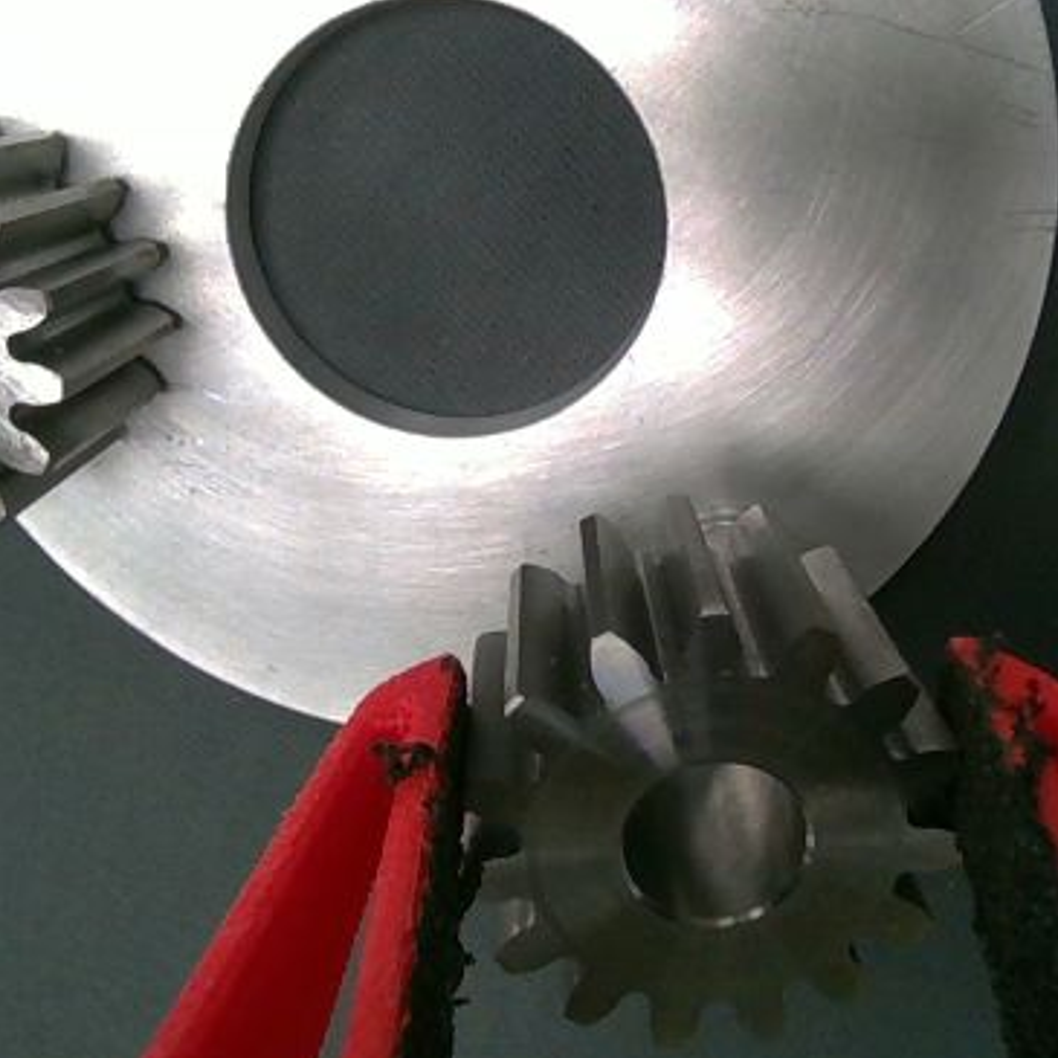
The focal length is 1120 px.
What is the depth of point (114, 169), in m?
0.13
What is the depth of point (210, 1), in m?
0.12
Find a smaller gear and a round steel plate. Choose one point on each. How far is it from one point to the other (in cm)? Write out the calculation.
Smaller gear: at (700, 824), depth ≈ 9.0 cm
Round steel plate: at (888, 146), depth ≈ 12.3 cm
Difference in the image plane ≈ 6.6 cm
Depth difference = 12.3 - 9.0 = 3.3 cm
Total distance = √(difference in the image plane² + depth difference²) = √(6.6² + 3.3²) = 7.4 cm
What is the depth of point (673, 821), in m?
0.09
